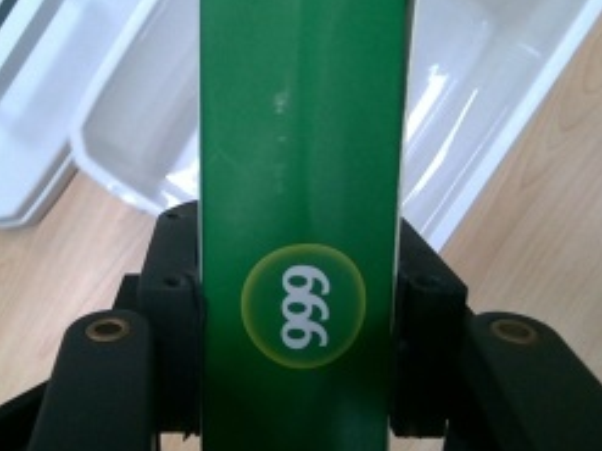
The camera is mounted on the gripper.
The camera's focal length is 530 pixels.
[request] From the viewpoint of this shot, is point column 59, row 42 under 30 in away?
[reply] yes
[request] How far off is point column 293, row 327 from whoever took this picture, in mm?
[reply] It's roughly 79 mm from the lens.
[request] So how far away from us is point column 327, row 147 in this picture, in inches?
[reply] It's about 3.0 in away.
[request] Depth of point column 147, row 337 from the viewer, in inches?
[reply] Roughly 2.8 in.
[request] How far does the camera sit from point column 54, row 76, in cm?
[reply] Close to 33.5 cm.
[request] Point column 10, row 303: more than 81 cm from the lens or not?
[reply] no
